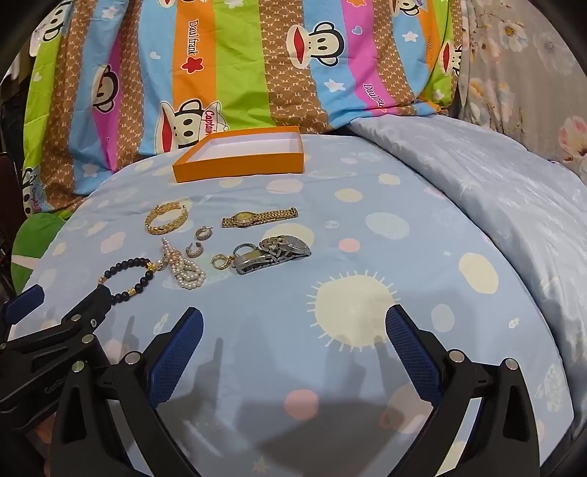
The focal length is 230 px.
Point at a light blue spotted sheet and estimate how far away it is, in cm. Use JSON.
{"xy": [294, 381], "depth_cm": 11.7}
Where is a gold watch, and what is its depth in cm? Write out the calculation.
Position in the image: (243, 219)
Endpoints: (222, 221), (298, 214)
Size in the image = √((298 - 222)² + (221 - 214)²) = 76 px
Actual size ≈ 8.1 cm
Distance = focal length · actual size / size in the image = 230 · 8.1 / 76 = 24.5 cm
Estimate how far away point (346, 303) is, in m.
0.16
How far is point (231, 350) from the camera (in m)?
0.13
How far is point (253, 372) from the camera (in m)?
0.12
